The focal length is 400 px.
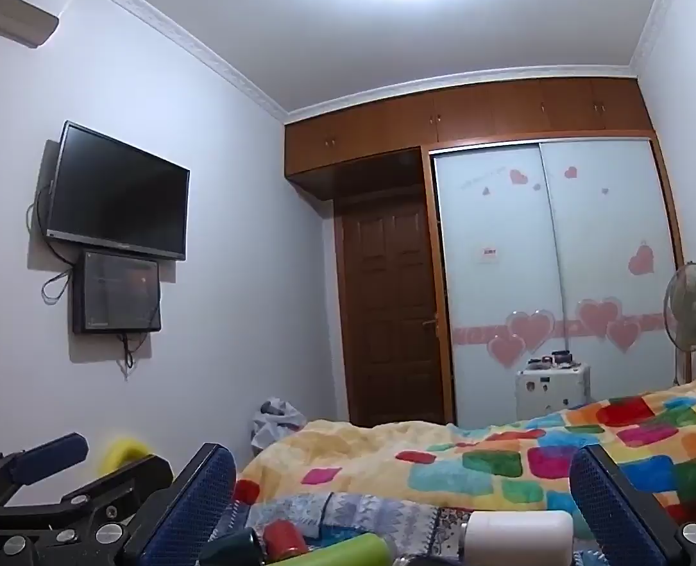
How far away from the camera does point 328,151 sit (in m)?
2.708

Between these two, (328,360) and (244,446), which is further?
(328,360)

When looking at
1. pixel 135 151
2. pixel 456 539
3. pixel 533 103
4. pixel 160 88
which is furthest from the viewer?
pixel 533 103

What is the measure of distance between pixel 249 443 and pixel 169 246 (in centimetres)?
112.6

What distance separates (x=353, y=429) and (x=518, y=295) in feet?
4.809

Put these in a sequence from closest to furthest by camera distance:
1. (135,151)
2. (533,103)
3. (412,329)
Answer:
(135,151) < (533,103) < (412,329)

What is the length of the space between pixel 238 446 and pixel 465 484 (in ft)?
4.977

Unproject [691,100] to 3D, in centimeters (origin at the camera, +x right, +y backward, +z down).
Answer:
(166.3, -128.7, -103.6)

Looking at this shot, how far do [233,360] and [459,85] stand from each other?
2.221m

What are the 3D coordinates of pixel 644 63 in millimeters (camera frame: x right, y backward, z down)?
(1774, -1714, -1508)

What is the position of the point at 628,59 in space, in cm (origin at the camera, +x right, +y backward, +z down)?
(174.3, -182.7, -158.7)

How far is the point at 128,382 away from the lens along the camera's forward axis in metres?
1.370

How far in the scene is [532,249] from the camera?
215.1cm

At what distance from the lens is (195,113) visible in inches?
75.57

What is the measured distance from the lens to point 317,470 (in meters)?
0.890

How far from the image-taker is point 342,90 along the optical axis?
8.494 ft

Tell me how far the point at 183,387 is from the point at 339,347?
5.548ft

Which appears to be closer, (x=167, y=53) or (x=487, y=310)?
(x=167, y=53)

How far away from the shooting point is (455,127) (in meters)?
2.376

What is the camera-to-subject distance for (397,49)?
2121 millimetres

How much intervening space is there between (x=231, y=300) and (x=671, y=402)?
6.681 ft

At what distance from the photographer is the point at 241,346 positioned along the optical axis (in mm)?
2112

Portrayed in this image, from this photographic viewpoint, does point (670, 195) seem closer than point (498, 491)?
No
